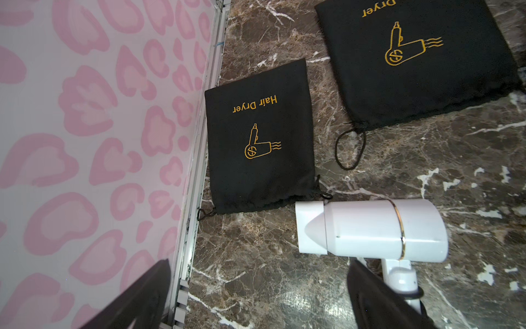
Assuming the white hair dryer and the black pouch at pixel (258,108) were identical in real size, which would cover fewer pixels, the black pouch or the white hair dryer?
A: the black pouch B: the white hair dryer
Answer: A
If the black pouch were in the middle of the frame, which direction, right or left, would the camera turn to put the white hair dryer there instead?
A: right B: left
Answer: A
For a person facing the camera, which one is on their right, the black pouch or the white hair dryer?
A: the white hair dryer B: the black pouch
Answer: B
